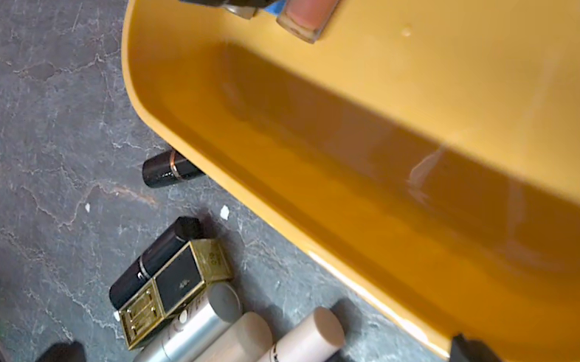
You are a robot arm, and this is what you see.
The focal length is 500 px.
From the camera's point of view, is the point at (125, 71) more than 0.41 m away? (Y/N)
N
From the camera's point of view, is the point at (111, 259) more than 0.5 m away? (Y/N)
N
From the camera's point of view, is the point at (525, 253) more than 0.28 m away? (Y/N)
N
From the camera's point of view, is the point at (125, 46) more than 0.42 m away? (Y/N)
N
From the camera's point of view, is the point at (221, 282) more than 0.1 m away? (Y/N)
Y
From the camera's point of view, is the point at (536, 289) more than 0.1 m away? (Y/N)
Y
